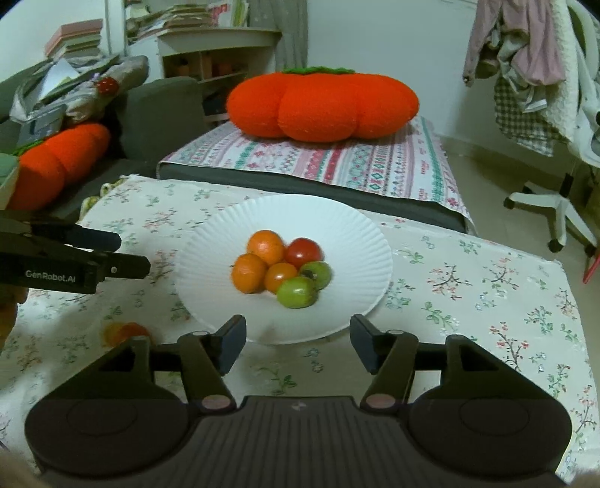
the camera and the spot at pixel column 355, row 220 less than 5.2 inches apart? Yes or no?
No.
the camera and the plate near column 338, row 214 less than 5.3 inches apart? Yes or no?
No.
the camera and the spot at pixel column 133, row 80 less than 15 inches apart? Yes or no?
No.
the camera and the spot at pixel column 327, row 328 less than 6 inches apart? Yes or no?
No.
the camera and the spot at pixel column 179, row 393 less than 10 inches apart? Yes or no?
Yes.
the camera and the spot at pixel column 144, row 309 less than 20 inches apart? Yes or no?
Yes.
